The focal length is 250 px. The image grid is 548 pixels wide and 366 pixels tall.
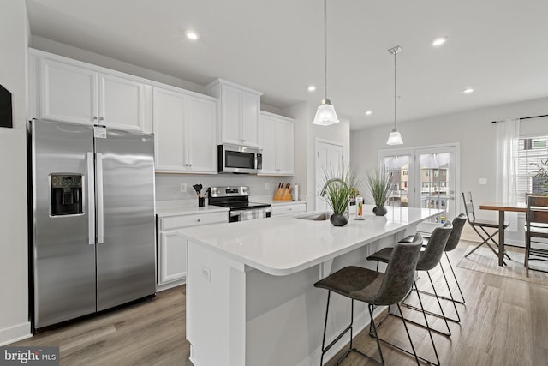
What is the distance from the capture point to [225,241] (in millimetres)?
1404

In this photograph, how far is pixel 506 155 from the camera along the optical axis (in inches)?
180

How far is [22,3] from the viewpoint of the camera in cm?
198

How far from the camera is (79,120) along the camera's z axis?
2.47 meters

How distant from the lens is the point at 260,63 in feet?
10.0

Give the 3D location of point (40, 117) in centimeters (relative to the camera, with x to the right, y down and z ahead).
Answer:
(-216, -61, 227)

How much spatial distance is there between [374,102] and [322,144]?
3.95 ft

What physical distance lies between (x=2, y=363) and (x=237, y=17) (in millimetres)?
3118

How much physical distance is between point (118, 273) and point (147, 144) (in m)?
1.29

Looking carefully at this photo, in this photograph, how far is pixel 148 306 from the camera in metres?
2.45

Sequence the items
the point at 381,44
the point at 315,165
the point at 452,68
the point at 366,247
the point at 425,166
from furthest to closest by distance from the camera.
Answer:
the point at 425,166, the point at 315,165, the point at 452,68, the point at 381,44, the point at 366,247

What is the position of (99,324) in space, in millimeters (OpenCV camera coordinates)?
(-1519, 1232, 2137)

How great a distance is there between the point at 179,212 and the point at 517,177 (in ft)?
19.1

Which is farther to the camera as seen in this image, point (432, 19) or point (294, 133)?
point (294, 133)

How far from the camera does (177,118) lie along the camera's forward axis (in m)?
3.18

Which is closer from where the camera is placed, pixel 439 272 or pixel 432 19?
pixel 432 19

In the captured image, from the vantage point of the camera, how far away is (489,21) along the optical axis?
2240 mm

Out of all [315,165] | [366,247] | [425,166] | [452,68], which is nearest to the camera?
[366,247]

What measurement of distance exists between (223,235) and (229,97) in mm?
2619

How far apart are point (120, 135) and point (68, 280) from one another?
1.34 meters

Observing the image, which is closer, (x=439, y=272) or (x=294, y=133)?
(x=439, y=272)

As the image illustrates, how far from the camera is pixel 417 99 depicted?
4.37m

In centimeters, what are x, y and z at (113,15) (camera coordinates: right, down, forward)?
(-141, -148, 215)
